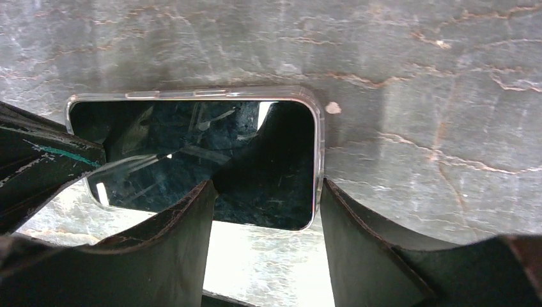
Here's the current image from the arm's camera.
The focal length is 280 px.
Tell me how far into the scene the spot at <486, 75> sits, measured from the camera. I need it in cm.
12.4 cm
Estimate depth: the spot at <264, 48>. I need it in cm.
13.9 cm
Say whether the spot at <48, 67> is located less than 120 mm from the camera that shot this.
no
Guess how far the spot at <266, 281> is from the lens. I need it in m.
0.190 m
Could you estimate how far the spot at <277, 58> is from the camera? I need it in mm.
139 mm
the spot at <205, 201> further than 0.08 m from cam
yes
